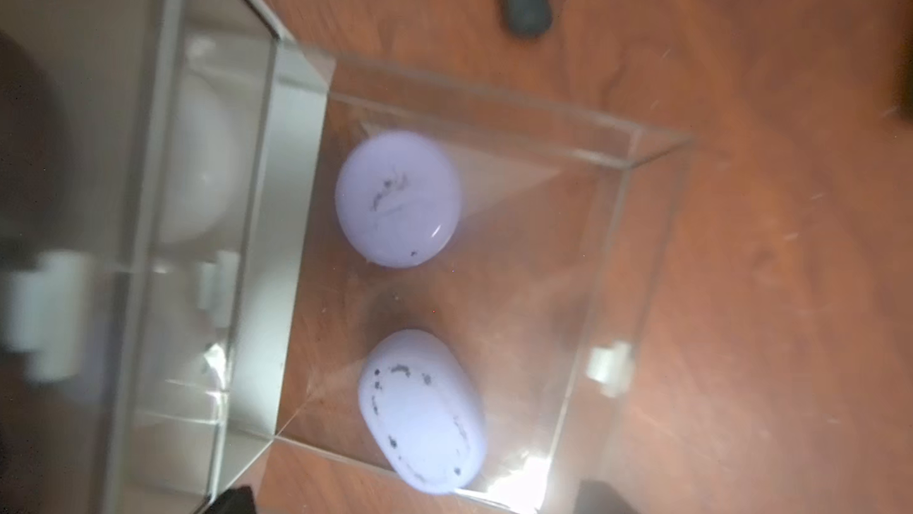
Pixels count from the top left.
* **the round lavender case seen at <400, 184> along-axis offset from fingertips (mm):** 90
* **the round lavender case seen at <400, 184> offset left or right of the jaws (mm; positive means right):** -7
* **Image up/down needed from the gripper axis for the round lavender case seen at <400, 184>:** up
